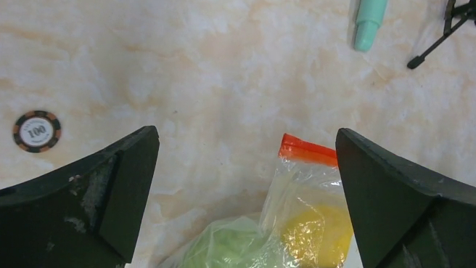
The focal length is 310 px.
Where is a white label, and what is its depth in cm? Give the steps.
Position in the image: (37, 128)
Opposite edges: (37, 118), (37, 146)
Size in the image = 146 - 118 = 28 px
Physical size ≈ 2.7 cm
Distance = focal length · physical size / size in the image = 310 · 2.7 / 28 = 29.9 cm
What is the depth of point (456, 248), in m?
0.064
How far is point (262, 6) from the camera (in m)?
0.382
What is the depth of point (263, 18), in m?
0.381
